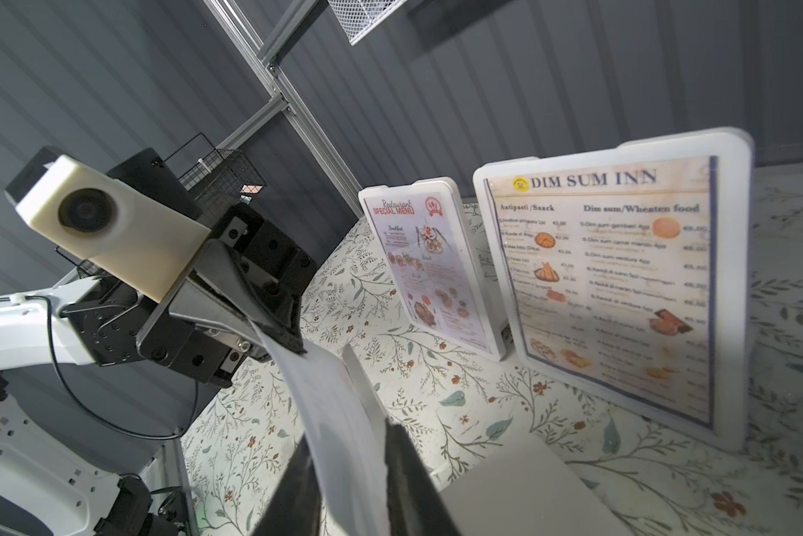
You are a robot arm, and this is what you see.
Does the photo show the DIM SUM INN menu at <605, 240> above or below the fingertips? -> above
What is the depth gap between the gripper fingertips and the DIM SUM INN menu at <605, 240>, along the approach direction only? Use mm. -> 155 mm
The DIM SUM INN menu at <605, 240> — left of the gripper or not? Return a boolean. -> false
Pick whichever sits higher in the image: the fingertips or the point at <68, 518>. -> the fingertips
